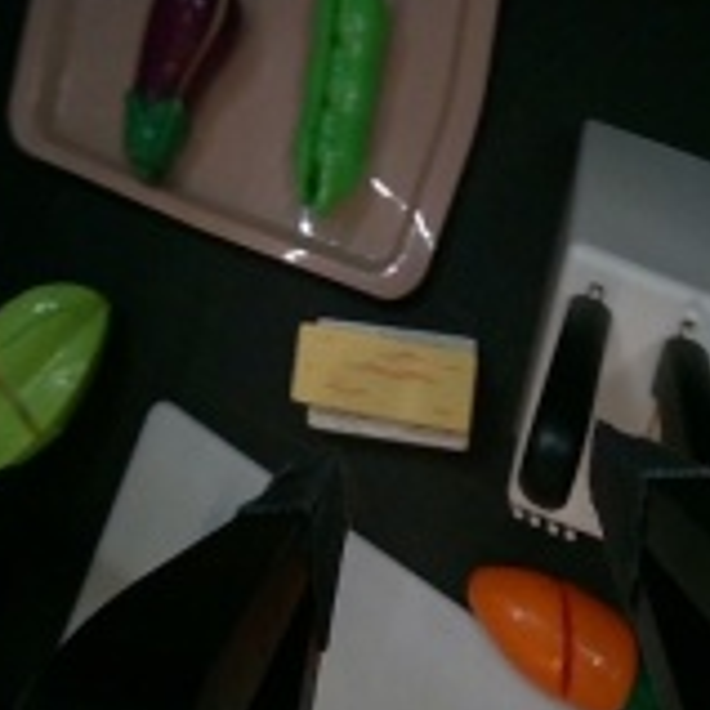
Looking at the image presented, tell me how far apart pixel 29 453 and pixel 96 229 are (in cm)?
9.0

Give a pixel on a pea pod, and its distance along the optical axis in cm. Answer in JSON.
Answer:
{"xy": [328, 69], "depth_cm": 31.8}

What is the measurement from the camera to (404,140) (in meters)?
0.333

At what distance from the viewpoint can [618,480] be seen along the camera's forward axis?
12.5 cm

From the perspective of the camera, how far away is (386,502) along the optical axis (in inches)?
12.70

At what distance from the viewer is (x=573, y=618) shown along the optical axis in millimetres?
277

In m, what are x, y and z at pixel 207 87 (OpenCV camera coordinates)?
(-0.071, -0.098, 0.356)

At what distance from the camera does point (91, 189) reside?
0.375 metres

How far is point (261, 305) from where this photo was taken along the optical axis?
34.7 centimetres

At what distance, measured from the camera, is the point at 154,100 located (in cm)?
33.4

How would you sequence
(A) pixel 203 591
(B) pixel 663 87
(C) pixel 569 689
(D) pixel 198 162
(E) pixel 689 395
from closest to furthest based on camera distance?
(A) pixel 203 591 < (E) pixel 689 395 < (C) pixel 569 689 < (B) pixel 663 87 < (D) pixel 198 162

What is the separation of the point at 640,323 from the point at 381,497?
16.3 cm

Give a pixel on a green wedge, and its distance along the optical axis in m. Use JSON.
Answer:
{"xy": [33, 363], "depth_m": 0.331}

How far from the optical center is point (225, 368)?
1.141ft

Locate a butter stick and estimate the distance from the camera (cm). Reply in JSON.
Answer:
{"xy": [381, 372], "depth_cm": 30.0}

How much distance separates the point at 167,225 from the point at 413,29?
14.1 cm

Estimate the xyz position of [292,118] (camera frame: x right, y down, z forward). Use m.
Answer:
(-0.029, -0.085, 0.346)

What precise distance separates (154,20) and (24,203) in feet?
0.360

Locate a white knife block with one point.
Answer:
[672, 265]

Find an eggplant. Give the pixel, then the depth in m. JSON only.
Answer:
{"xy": [167, 64], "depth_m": 0.331}

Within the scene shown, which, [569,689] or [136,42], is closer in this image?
[569,689]
